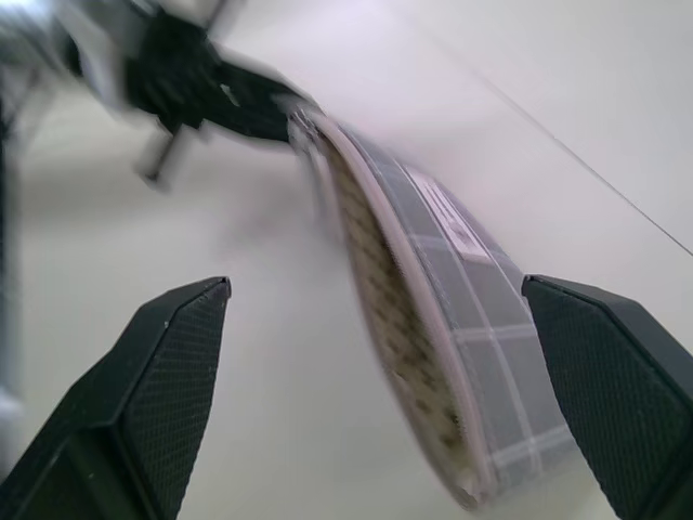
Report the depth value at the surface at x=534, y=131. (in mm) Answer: It's 328 millimetres away.
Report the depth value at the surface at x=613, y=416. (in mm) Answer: It's 71 millimetres away.
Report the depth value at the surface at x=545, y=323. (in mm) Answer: It's 92 millimetres away.
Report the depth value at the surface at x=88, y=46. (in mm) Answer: It's 202 millimetres away.
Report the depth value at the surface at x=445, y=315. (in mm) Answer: It's 134 millimetres away.
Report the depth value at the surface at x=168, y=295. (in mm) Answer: It's 87 millimetres away.
